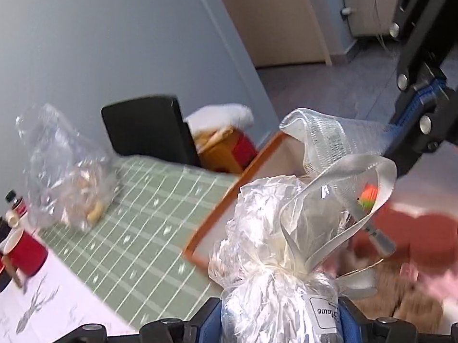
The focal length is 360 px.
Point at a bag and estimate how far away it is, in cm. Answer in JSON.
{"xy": [281, 338], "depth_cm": 12.2}
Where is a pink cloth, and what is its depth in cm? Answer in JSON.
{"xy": [452, 284], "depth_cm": 33.5}
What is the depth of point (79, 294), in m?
0.59
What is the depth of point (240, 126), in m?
1.16
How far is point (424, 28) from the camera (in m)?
0.13
